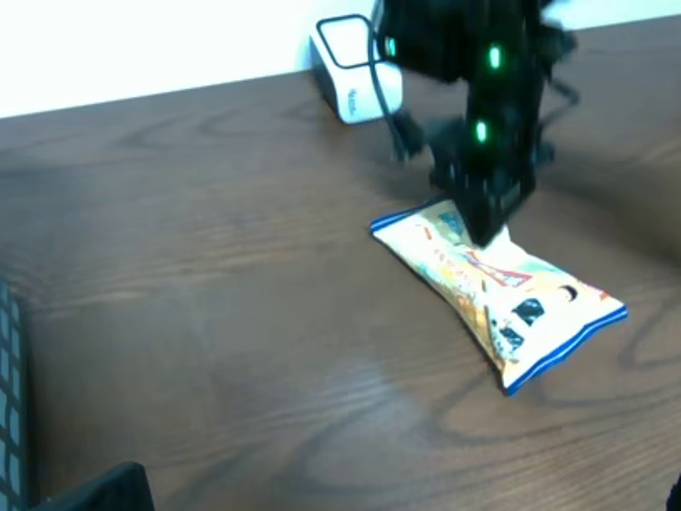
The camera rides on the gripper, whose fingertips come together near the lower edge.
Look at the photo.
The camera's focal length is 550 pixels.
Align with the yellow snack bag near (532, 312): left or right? right
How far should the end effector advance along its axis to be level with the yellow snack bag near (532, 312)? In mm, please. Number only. 361
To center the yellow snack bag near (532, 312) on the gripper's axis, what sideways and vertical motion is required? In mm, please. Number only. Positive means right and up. (112, -150)
